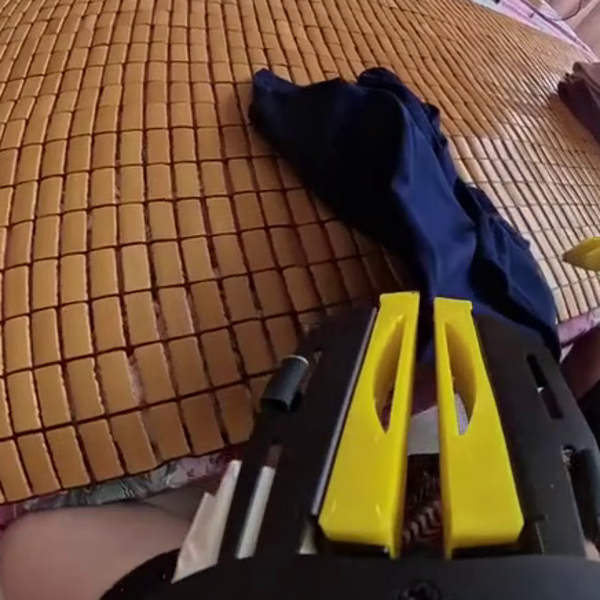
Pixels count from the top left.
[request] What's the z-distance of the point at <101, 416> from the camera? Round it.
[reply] About 23 centimetres from the camera.
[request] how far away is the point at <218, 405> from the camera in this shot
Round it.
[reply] It's roughly 25 centimetres from the lens.
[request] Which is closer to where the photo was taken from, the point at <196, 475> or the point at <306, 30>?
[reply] It looks like the point at <196, 475> is nearer.
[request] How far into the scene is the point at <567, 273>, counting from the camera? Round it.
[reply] Maybe 37 centimetres.
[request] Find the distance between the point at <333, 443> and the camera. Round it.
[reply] Roughly 8 centimetres.
